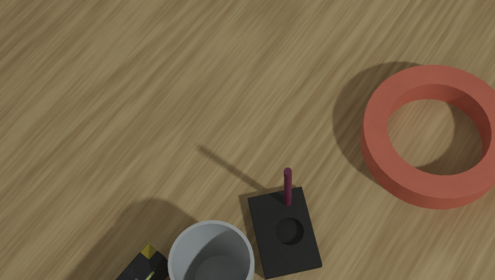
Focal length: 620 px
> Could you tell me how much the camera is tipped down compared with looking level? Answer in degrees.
65
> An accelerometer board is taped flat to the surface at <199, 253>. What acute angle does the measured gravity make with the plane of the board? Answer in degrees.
16
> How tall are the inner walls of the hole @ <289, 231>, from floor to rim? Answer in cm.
0.6
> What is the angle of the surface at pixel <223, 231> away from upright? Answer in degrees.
3
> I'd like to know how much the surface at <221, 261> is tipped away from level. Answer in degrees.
0
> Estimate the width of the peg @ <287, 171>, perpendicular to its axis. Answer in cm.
0.5
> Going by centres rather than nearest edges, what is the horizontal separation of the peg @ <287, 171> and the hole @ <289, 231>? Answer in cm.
2.2
